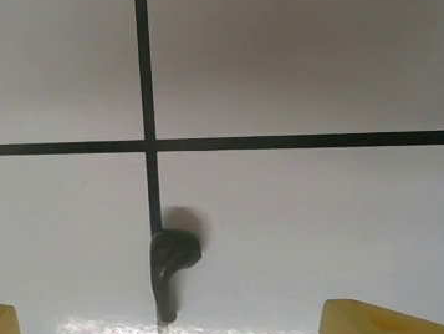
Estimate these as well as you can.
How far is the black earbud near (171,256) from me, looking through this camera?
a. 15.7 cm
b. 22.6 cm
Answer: a.
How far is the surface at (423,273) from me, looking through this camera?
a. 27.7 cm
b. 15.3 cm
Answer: b.
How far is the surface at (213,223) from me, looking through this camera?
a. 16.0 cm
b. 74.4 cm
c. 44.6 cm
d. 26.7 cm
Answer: a.
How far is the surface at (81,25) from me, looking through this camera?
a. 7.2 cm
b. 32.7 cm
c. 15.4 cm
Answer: c.
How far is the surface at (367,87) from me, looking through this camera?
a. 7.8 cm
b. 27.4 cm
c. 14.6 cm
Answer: c.
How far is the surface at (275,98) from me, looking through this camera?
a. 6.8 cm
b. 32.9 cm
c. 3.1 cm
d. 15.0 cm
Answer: d.
